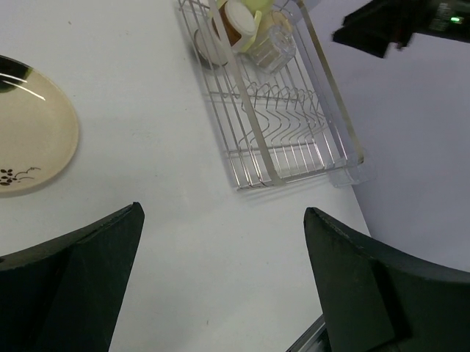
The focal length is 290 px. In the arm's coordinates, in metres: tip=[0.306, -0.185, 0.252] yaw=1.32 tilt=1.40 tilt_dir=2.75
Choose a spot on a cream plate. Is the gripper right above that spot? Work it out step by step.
Cream plate: at (38, 116)
Where the gripper would land: (91, 267)
Error right in the image ≈ -0.095 m
Error up in the image ≈ 0.153 m
Image right, in the arm's axes = (cos(yaw), sin(yaw)) = (cos(1.32), sin(1.32)) = (0.248, 0.969)
Image up, in the arm's axes = (-sin(yaw), cos(yaw)) = (-0.969, 0.248)
Move = error right · image right + error up · image up = -0.095 · (0.248, 0.969) + 0.153 · (-0.969, 0.248) = (-0.172, -0.054) m
Target = tip + move = (0.306, -0.185) + (-0.172, -0.054) = (0.134, -0.239) m
Length of the move = √((-0.172)² + (-0.054)²) = 0.180 m
Lined up (within 0.02 m)? 0.180 ≥ 0.02, so no
